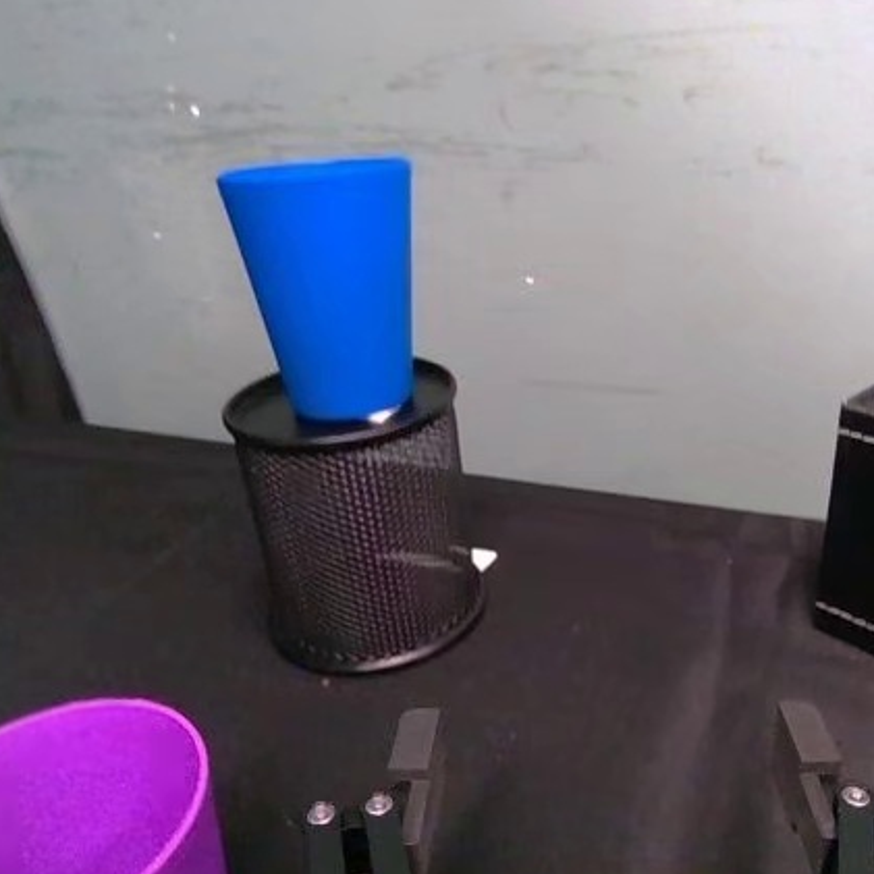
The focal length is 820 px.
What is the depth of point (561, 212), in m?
0.65
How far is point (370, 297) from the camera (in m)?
0.27
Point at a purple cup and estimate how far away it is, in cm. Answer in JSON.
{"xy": [59, 841], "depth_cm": 18.7}
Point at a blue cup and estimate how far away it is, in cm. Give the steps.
Position in the image: (322, 229)
Endpoints: (256, 295), (409, 286)
Span in pixels = √((409 − 256)² + (295 − 286)²) = 153 px
Actual span ≈ 5.0 cm
Distance = focal length × actual span / span in pixels = 820 × 5.0 / 153 = 26.8 cm
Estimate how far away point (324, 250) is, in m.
0.25
